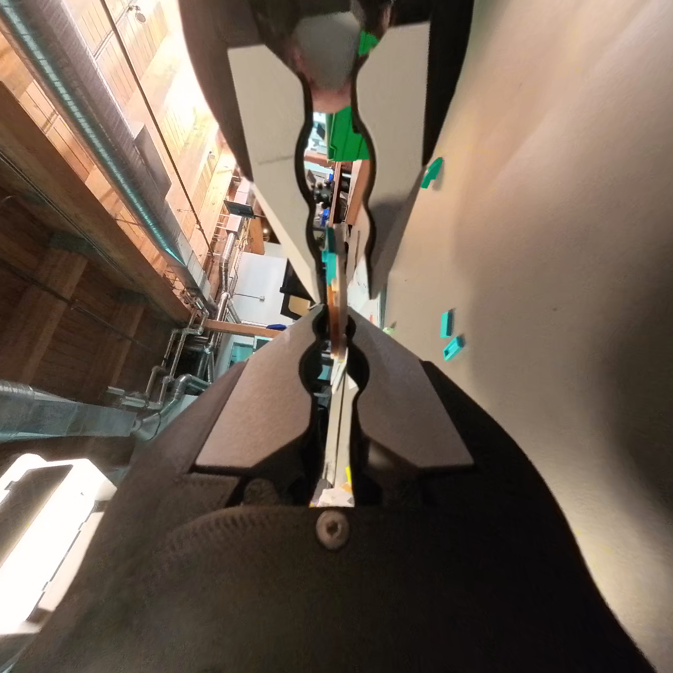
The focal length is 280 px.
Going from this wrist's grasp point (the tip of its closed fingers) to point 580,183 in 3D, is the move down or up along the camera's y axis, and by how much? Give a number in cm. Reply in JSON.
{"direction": "up", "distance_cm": 4.0}

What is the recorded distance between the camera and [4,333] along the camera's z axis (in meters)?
2.56

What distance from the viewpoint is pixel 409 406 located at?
80 mm

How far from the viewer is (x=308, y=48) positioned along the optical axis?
117 millimetres

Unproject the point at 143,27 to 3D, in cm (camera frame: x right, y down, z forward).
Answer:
(-249.9, -400.6, 365.7)

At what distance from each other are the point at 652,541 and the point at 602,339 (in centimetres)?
5.2

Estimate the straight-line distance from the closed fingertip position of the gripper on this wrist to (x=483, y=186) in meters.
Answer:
0.11

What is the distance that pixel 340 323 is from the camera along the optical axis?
0.11 m

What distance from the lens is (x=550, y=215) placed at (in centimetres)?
11.4

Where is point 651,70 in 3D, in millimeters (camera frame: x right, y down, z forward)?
(94, -80, 85)

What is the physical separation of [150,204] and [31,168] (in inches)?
37.05

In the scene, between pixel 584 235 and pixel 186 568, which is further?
pixel 584 235

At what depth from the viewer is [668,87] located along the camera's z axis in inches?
3.13

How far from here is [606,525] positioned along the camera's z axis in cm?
7.7

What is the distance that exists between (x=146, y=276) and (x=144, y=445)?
108.60 inches

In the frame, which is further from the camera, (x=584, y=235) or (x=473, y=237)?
(x=473, y=237)

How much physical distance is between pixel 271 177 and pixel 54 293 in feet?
11.17

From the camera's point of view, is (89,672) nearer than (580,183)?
Yes

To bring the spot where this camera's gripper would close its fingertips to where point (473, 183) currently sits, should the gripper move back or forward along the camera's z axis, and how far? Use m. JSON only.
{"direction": "forward", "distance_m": 0.026}

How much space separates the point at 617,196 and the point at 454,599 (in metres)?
0.12

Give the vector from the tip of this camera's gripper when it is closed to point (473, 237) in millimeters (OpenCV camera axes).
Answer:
(82, -44, 17)

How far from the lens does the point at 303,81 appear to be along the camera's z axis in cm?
10.1

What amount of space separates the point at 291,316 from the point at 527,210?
2774mm

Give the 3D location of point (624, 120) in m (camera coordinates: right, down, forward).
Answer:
(0.092, -0.069, 0.090)

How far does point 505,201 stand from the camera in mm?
144

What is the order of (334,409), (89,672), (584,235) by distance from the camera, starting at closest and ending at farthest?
(89,672) < (584,235) < (334,409)

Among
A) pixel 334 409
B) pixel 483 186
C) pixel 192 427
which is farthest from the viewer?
pixel 334 409
